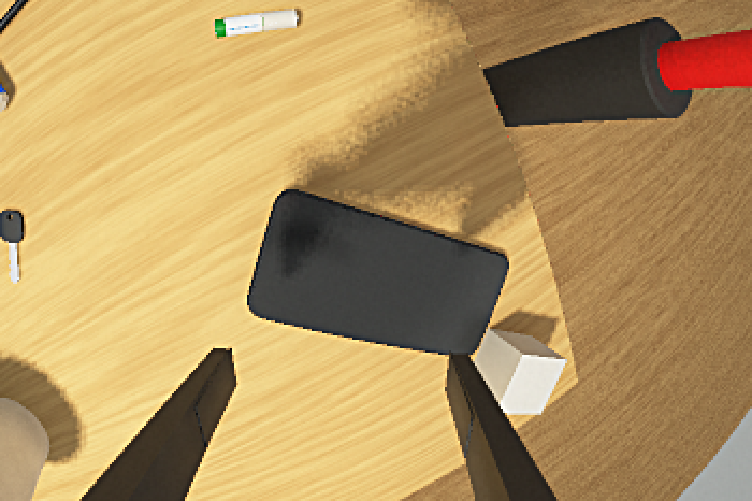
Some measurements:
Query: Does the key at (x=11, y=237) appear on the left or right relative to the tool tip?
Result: left
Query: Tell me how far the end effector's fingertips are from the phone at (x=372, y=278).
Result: 9.2 centimeters
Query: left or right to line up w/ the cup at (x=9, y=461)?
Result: left
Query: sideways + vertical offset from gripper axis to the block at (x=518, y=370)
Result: right by 10.5 centimeters, down by 5.5 centimeters
